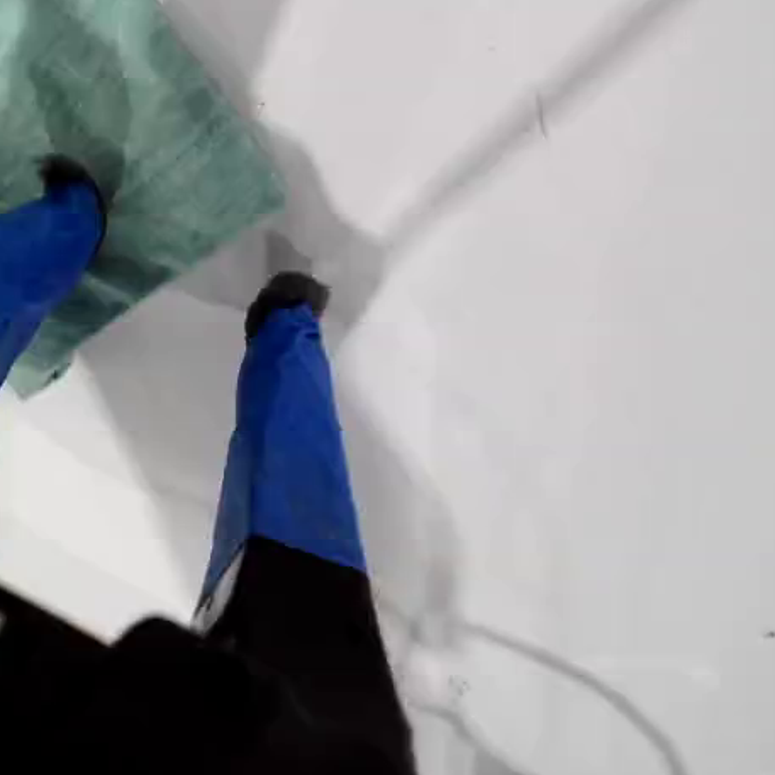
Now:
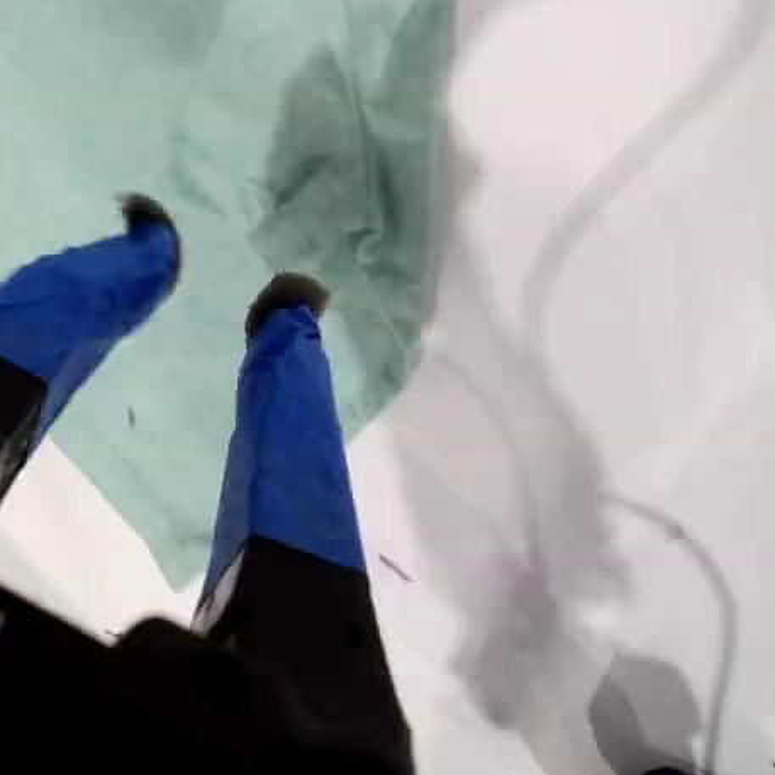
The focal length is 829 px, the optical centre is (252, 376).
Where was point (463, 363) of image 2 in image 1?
[171, 481]
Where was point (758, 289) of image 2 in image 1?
[388, 355]
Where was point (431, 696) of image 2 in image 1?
out of view
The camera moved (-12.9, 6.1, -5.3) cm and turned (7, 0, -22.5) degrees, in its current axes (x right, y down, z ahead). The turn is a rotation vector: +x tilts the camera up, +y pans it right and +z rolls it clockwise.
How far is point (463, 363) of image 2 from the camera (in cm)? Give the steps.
In image 1: (171, 481)
Lens distortion: small
With the camera's turn undone = (171, 481) rotated by (-7, 0, 22.5) degrees = (115, 543)
Disparity in x = 115 − 463 = -348 px
Pixels from centre = 115 − 252 = -137 px
Depth = (focal length × move right − pixels from centre × move ahead) ÷ disparity = (829 × (-12.9) − (-137) × (-5.3)) ÷ (-348) = (-10694.1 − 726.1) ÷ (-348) = -11420.2 ÷ (-348) = 32.8 cm
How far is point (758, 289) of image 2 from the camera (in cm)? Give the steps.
In image 1: (388, 355)
Lens distortion: small
With the camera's turn undone = (388, 355) rotated by (-7, 0, 22.5) degrees = (367, 508)
Disparity in x = 367 − 758 = -391 px
Pixels from centre = 367 − 252 = 115 px
Depth = (focal length × move right − pixels from centre × move ahead) ÷ disparity = (829 × (-12.9) − 115 × (-5.3)) ÷ (-391) = (-10694.1 − (-609.5)) ÷ (-391) = -10084.6 ÷ (-391) = 25.8 cm
